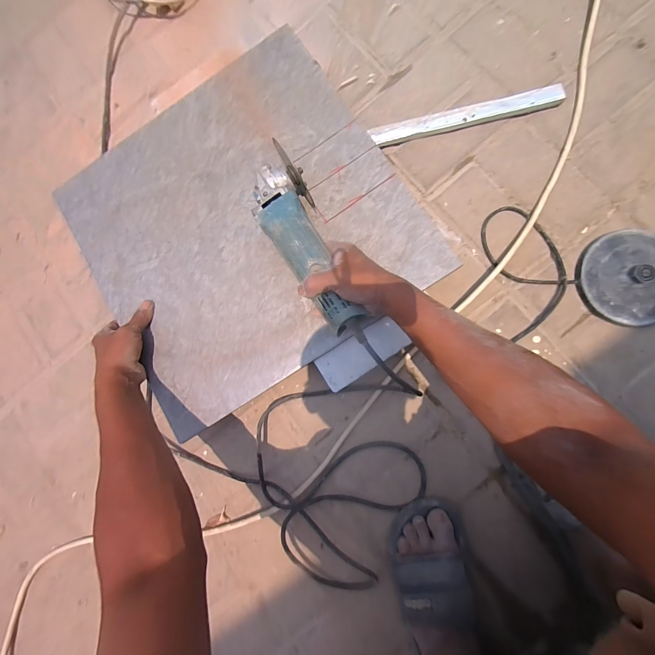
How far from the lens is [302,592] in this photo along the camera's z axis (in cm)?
50.2

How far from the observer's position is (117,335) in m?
0.445

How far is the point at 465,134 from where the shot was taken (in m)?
0.526

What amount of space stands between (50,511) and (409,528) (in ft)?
2.142

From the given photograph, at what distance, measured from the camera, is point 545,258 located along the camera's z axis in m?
0.504

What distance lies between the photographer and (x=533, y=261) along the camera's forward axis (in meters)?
0.506

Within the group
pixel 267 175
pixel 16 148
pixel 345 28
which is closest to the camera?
pixel 267 175

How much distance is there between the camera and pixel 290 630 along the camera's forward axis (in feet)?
1.620

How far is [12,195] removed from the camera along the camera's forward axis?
622 mm

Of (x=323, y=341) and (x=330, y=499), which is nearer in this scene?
(x=323, y=341)

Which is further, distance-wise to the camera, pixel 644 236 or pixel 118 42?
pixel 118 42

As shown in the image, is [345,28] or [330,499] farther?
[345,28]

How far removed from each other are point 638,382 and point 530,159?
1.285 feet

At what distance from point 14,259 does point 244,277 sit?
20.53 inches

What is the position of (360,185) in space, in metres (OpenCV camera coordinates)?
(0.050, -0.215, 0.465)

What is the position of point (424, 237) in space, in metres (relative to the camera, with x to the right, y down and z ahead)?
(0.142, -0.131, 0.447)

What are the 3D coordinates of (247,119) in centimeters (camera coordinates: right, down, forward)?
(-12.8, -33.4, 49.1)

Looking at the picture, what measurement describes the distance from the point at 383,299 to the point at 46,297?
675mm

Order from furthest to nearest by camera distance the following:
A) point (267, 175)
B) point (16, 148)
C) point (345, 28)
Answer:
point (16, 148) > point (345, 28) > point (267, 175)

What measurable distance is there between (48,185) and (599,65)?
102.8cm

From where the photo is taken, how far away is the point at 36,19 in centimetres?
60.9

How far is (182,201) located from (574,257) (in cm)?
64.2

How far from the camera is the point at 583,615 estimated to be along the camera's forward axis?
1.424 ft
